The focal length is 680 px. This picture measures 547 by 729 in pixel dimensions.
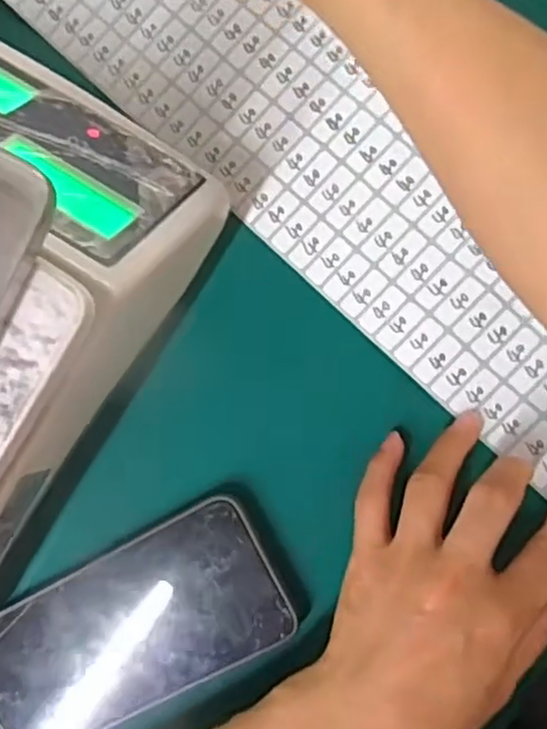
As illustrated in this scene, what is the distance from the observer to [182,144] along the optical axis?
1.167ft

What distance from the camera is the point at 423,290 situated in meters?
0.35

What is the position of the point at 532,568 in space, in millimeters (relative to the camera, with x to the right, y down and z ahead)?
(104, 83, 294)

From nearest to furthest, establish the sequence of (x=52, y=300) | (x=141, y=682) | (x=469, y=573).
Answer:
(x=52, y=300) → (x=469, y=573) → (x=141, y=682)

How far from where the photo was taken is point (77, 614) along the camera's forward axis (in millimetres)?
335

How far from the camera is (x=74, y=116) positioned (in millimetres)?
309

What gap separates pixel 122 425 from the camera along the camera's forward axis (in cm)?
35.4

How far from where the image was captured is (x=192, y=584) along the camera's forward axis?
1.094 ft

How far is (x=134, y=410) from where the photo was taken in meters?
0.35

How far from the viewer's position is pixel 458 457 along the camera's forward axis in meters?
0.32

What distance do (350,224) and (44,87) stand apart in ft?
0.54

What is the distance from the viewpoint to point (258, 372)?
0.35m

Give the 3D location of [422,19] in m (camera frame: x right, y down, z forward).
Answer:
(0.047, -0.114, 0.234)

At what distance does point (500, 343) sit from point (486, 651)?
143mm

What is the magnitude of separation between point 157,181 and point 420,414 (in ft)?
0.55

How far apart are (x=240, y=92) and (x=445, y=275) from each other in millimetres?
140

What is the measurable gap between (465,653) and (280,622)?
0.09 metres

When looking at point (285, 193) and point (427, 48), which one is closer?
point (427, 48)

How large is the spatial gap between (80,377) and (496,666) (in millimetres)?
199

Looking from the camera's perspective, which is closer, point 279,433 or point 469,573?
point 469,573

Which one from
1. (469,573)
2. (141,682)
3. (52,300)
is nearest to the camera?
(52,300)

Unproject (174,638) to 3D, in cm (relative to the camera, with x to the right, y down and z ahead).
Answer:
(-5.0, 13.5, 33.2)
